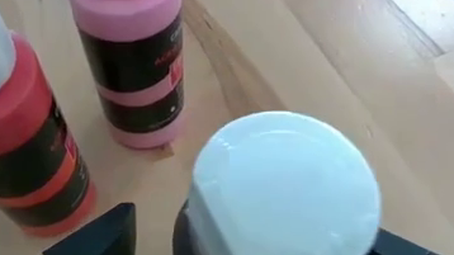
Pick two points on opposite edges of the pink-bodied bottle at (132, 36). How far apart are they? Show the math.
True span ≈ 3.1 cm
Edges: (81, 38), (181, 36)
Span in pixels = sqrt((181 - 81)^2 + (38 - 36)^2) = 100 px
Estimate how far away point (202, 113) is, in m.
0.184
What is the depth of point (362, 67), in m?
0.197
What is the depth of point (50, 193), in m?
0.130
